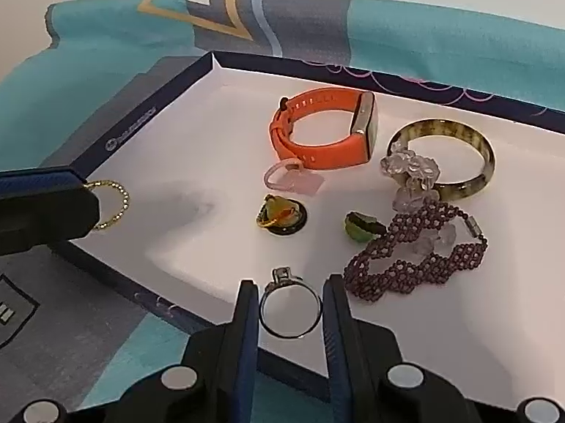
Question: The orange watch near (352, 150): how wide in millimeters? Number only.
Answer: 62

